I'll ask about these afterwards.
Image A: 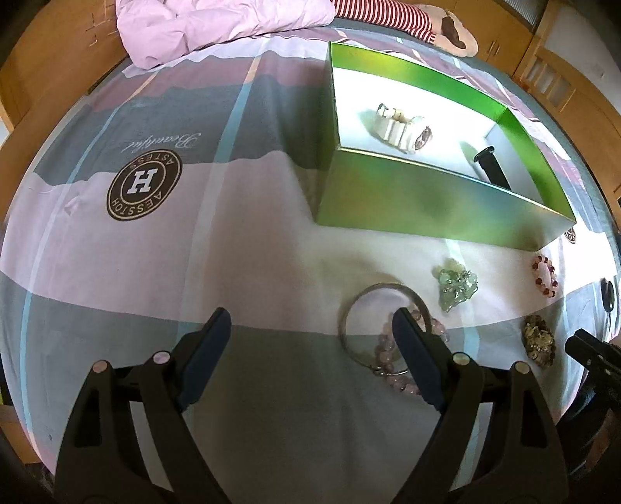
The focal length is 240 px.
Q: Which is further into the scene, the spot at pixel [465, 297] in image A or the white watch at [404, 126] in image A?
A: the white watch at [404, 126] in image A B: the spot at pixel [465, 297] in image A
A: A
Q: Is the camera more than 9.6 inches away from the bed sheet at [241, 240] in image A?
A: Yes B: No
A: B
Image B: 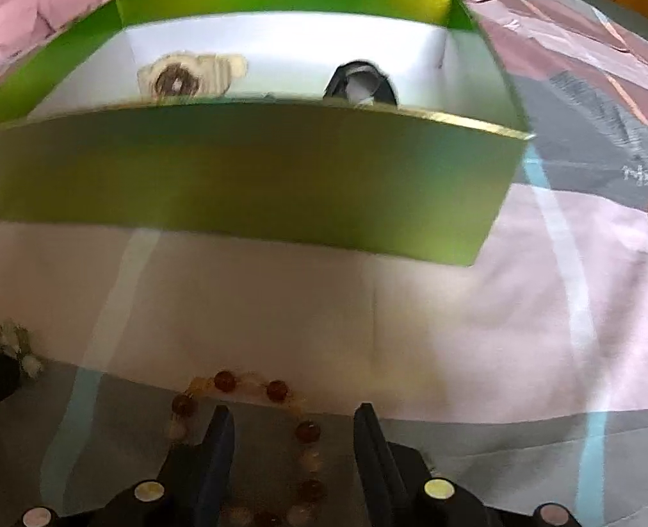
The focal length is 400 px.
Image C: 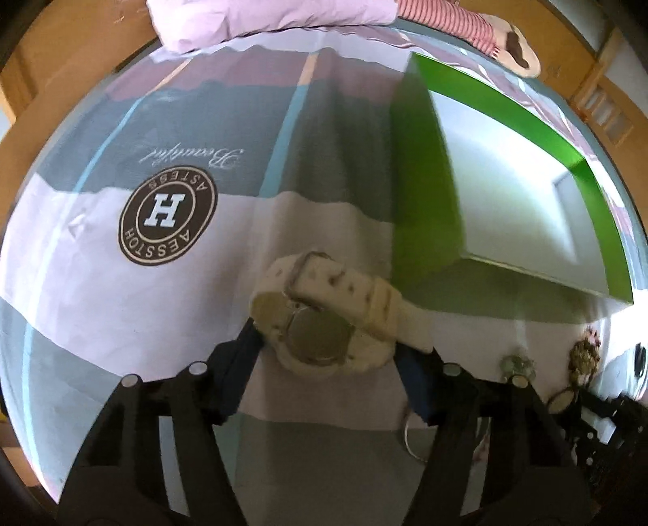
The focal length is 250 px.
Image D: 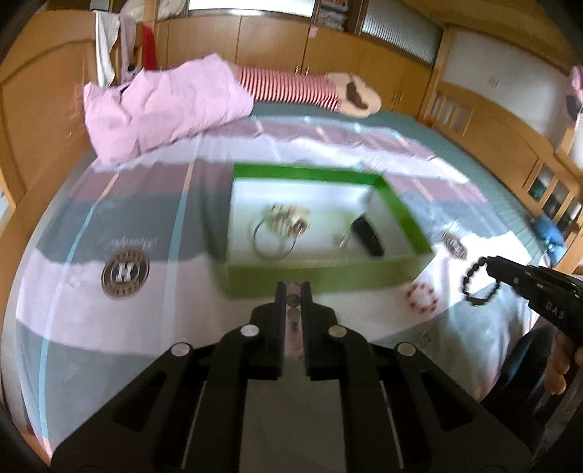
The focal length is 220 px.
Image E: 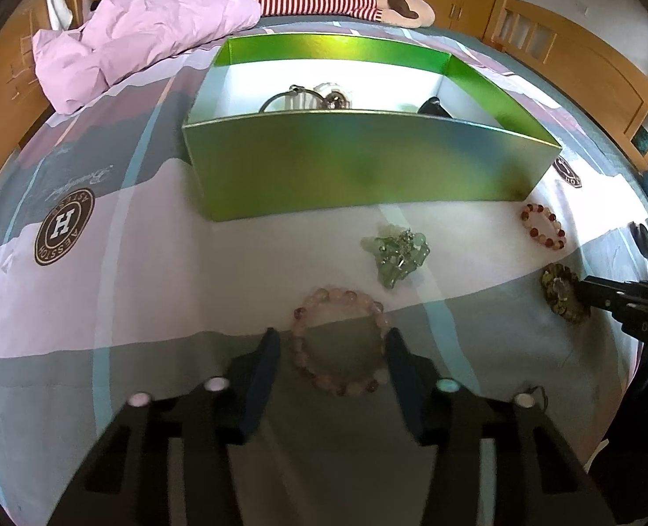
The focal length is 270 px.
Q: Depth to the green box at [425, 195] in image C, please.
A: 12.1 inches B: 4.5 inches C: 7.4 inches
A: B
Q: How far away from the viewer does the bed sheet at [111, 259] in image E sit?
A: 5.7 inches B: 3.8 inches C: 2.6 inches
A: A
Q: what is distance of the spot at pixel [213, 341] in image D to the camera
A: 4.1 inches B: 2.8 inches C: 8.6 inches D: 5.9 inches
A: C
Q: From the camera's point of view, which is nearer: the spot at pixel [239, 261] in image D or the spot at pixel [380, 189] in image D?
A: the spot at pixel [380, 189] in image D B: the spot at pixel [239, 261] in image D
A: B
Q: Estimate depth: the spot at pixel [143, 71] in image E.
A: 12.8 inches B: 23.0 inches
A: A
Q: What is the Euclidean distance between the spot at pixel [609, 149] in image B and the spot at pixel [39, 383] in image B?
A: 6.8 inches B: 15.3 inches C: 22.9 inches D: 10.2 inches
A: B
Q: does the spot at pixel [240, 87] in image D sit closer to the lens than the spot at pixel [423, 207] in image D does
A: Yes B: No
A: B
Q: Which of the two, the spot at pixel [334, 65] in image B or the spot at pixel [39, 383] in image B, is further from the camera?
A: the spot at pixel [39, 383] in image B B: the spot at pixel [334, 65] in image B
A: B
